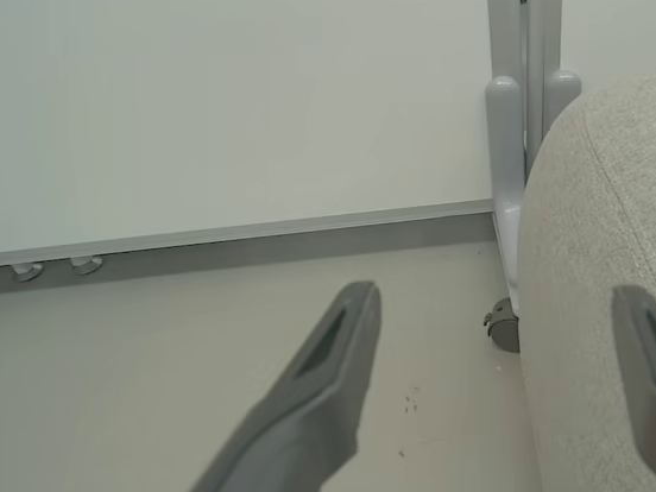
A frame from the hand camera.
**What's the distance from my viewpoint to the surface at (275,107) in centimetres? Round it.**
68cm.

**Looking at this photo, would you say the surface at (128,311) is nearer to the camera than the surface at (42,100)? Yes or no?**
No.

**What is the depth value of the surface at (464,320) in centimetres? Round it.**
66cm.

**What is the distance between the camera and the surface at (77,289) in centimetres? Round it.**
89cm.

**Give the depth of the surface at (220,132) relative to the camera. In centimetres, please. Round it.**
71cm.

